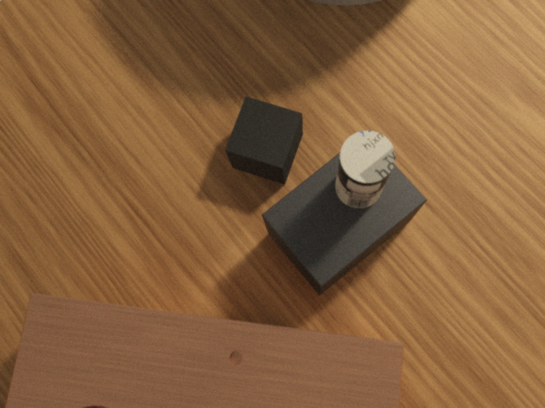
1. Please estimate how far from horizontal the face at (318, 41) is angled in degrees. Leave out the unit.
0
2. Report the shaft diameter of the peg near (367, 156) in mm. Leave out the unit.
23
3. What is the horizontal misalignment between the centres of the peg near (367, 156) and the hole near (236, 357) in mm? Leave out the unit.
100
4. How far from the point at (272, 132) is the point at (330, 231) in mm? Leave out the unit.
67
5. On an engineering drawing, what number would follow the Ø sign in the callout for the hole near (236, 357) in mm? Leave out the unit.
6
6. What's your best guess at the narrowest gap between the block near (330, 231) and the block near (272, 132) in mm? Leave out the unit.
16
